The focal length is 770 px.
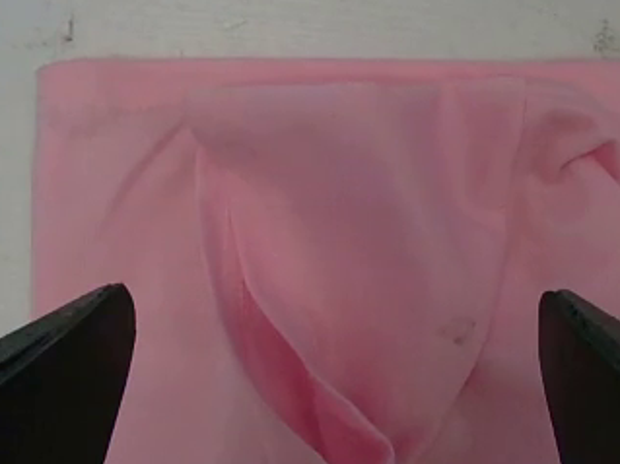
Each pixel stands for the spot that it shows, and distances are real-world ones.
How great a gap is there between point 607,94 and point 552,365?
0.15 metres

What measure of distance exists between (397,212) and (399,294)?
27mm

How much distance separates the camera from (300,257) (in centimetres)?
25.7

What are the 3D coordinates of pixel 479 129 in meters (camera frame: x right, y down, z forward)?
(0.056, -0.034, 0.247)

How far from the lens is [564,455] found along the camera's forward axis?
12.9 centimetres

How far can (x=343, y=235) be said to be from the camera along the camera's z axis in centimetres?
25.6

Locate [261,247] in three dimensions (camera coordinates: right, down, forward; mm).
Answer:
(-16, 5, 259)

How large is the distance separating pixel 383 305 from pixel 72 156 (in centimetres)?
11.8

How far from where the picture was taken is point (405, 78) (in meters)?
0.26

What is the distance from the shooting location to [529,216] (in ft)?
0.82

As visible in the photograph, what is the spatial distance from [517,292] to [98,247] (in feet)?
0.47

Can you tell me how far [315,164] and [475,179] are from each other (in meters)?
0.05

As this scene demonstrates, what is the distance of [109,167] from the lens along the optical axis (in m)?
0.27

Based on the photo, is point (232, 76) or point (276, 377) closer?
point (276, 377)

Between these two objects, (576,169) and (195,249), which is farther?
(195,249)

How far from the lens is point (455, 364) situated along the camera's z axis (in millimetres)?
240

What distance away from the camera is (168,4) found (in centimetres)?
27.3

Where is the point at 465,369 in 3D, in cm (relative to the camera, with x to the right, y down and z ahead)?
(4.9, 4.4, 24.0)

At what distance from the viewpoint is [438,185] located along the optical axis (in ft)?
0.83

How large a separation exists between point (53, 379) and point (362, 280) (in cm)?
14.9
